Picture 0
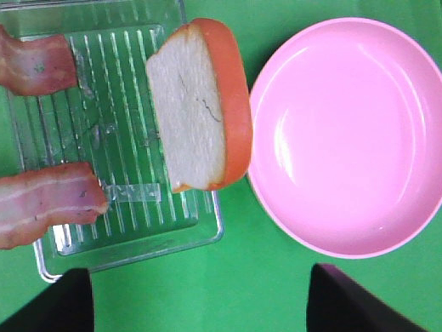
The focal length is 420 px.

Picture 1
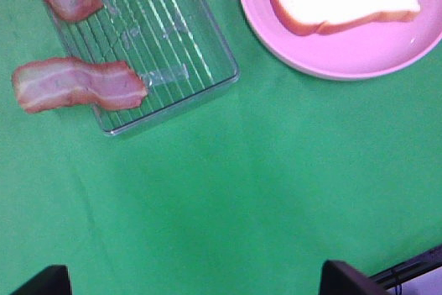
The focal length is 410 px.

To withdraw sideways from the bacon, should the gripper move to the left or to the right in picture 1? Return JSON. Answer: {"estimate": "right"}
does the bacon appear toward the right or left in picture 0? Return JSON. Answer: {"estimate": "left"}
